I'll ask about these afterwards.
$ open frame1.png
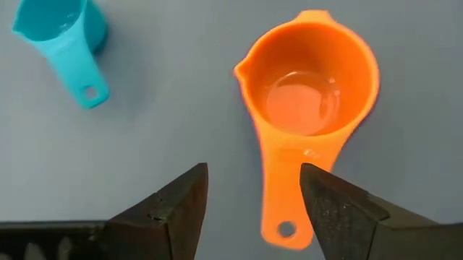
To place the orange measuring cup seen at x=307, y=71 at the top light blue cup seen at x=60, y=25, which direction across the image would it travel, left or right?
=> left
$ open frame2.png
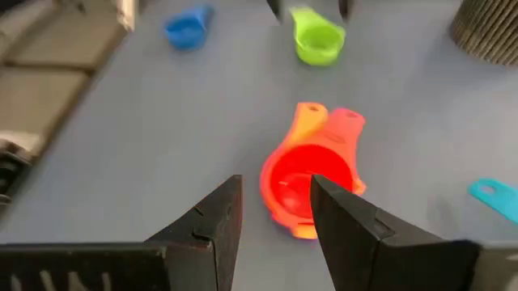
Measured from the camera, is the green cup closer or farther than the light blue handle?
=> farther
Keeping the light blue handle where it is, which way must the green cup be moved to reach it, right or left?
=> right
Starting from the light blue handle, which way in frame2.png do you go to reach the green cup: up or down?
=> up
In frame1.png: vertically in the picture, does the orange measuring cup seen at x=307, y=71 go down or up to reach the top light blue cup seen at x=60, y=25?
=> up
